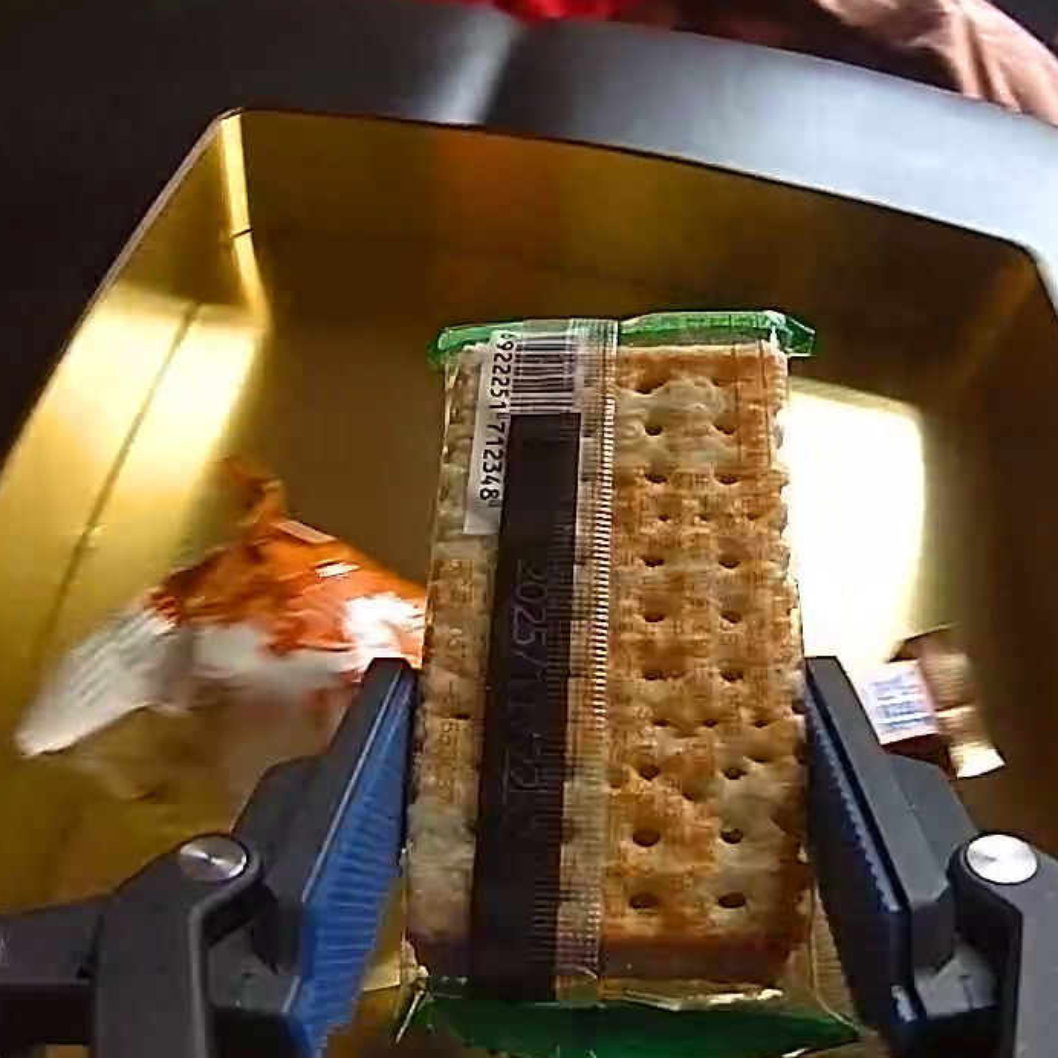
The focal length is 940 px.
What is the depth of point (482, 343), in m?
0.134
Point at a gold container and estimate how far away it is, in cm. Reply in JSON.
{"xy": [268, 317], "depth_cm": 29.0}
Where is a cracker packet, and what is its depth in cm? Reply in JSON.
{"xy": [607, 778], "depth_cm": 9.9}
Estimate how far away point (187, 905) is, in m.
0.068
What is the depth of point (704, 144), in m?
0.401
